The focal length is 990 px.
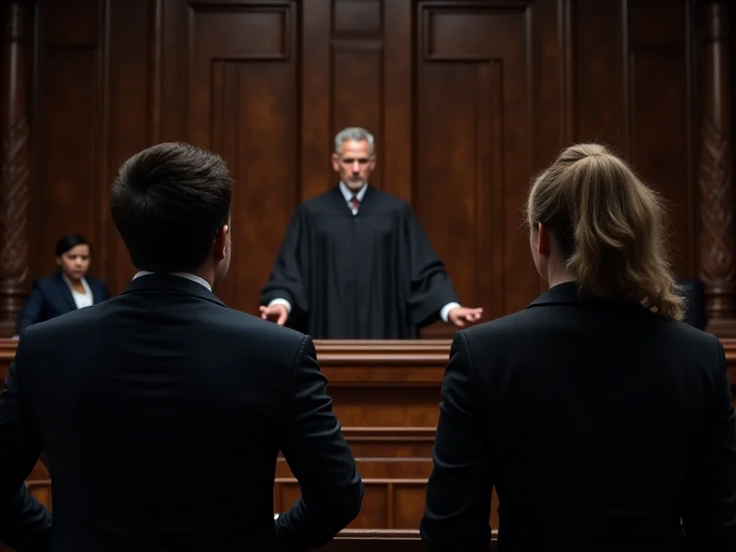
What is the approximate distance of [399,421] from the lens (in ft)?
11.5

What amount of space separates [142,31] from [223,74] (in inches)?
24.7

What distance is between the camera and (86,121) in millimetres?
6806

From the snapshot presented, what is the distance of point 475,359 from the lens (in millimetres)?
1435

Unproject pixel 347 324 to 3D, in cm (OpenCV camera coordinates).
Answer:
(-12, 28, 564)

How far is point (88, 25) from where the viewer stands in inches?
268

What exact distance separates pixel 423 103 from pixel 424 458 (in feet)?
12.5

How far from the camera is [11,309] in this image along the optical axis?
639cm

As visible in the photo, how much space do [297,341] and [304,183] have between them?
17.4 ft

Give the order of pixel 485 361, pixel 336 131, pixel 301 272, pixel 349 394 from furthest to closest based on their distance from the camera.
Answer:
1. pixel 336 131
2. pixel 301 272
3. pixel 349 394
4. pixel 485 361

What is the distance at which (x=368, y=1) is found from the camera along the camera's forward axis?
268 inches

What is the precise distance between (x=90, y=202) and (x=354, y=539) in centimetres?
502

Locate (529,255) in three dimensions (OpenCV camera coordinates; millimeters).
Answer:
(1106, -137, 6757)

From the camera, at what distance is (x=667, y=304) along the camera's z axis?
1.48 metres

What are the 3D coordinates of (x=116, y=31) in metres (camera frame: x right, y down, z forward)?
(-1.73, -1.69, 6.79)

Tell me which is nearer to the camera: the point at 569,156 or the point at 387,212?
the point at 569,156

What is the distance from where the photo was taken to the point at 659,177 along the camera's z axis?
6745mm

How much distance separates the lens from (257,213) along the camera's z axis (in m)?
6.77

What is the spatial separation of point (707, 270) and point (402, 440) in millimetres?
3598

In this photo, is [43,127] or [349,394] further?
[43,127]

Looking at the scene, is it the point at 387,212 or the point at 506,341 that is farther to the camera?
the point at 387,212

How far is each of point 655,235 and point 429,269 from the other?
13.2ft

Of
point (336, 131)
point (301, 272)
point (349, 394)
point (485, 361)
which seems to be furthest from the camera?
point (336, 131)
